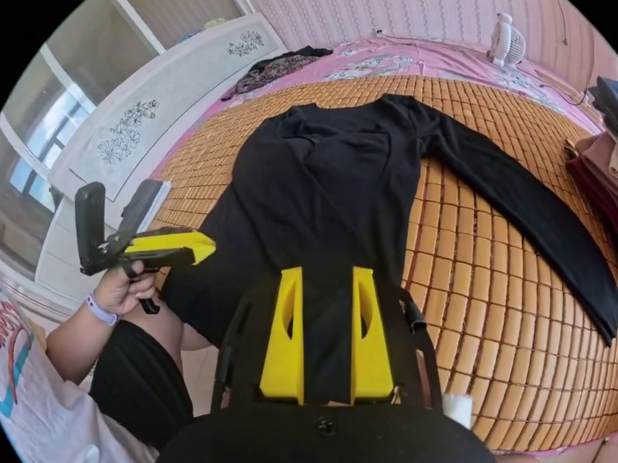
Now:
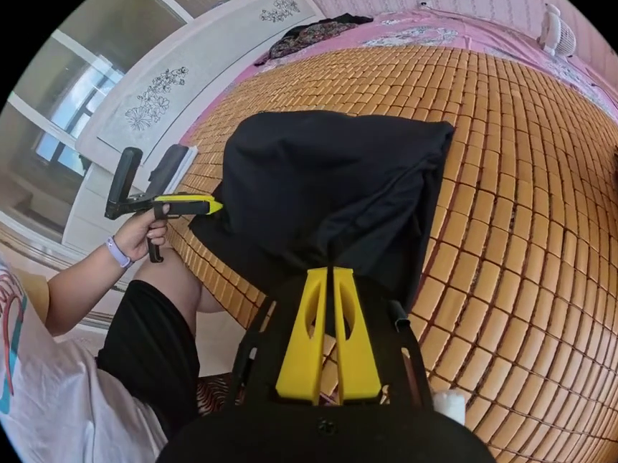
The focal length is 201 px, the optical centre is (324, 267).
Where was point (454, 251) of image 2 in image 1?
[430, 258]
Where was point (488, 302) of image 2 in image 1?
[467, 296]
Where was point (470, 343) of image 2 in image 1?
[459, 333]
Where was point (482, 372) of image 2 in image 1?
[474, 355]
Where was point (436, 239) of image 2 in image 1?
[413, 250]
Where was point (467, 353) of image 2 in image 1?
[457, 342]
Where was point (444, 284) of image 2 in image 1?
[427, 287]
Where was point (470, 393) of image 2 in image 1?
[469, 376]
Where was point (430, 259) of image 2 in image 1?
[411, 268]
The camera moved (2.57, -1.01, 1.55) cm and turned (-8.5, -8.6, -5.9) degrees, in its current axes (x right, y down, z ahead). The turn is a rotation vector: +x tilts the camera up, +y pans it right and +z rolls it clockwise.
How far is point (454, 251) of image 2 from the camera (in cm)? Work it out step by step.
Same point in image 1: (430, 258)
Lens distortion: too large to triangulate
Depth ≈ 16.8 cm
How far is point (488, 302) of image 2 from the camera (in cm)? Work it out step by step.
Same point in image 1: (467, 296)
Lens distortion: too large to triangulate
Depth ≈ 14.3 cm
